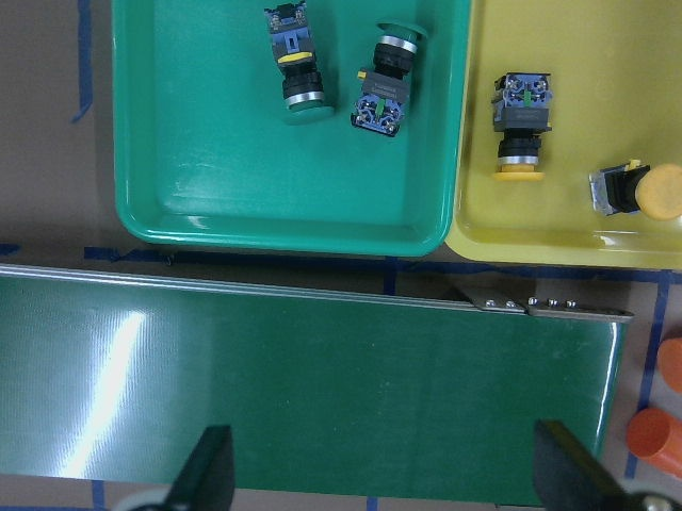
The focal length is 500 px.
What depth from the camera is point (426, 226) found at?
0.383 meters

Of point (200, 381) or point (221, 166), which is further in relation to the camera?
point (221, 166)

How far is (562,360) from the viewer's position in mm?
355

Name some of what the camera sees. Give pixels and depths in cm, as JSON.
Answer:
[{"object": "green buttons", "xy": [293, 64], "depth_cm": 34.2}, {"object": "yellow buttons", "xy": [520, 118], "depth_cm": 36.3}]

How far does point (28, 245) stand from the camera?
1.295 feet

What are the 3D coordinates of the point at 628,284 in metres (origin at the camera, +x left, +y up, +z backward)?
(-0.243, -0.025, -0.422)

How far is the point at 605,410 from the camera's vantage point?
36.5 cm

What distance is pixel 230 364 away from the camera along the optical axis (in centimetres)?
34.7

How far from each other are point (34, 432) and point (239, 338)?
0.536 feet

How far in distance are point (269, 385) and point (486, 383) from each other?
0.509ft

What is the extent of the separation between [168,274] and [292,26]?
21.3 cm

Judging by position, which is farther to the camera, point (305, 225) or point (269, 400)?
point (305, 225)

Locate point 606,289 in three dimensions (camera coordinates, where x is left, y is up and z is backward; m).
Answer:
(-0.224, -0.029, -0.422)

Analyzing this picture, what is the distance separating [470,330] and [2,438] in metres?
0.341

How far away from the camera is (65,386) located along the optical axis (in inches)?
13.62

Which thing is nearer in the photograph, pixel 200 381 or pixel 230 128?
pixel 200 381

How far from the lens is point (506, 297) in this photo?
380 mm

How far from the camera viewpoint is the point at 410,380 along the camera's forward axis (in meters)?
0.353
